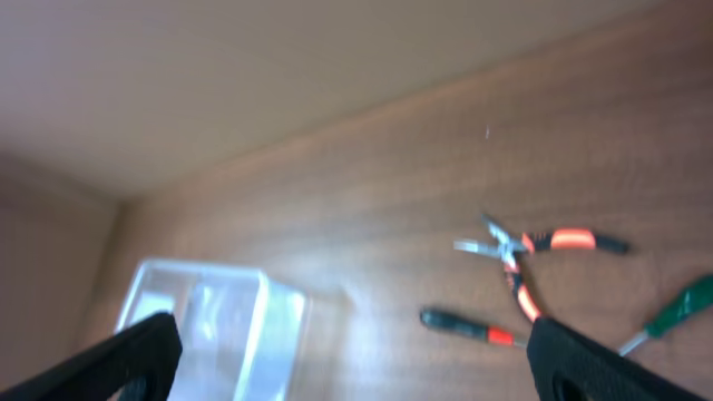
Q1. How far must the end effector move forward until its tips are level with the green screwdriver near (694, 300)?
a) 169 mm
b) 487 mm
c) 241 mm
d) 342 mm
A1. a)

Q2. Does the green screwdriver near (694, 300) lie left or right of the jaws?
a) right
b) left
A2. a)

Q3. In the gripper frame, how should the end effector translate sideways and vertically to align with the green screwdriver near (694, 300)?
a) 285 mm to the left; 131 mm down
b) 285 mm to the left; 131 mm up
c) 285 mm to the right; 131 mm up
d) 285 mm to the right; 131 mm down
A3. d)

